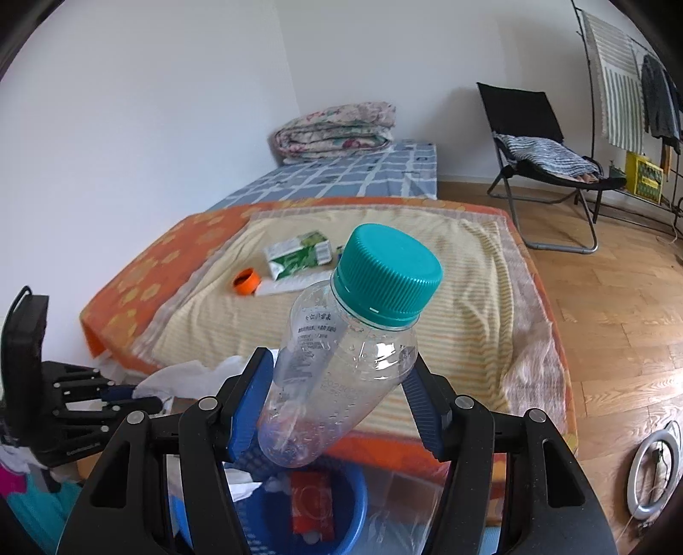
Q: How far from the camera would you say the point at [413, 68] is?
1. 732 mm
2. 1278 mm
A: 2
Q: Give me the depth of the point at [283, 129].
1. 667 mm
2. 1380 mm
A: 2
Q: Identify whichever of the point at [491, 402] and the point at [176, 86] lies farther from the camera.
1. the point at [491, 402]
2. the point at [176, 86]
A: 2
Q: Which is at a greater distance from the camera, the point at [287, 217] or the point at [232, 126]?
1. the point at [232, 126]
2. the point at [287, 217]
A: 1
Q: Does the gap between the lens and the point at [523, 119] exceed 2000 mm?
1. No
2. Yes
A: 1
